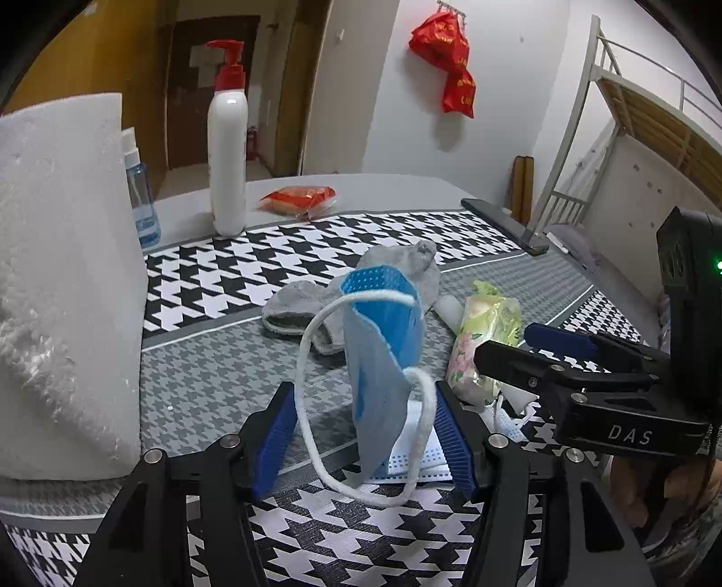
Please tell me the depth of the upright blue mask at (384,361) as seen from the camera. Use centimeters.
8.9
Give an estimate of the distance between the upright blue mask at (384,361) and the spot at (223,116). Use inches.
9.3
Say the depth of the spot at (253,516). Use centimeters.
9.7
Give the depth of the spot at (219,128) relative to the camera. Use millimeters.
174
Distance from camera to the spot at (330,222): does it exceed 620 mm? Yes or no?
No
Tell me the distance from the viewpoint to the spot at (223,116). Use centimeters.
16.9
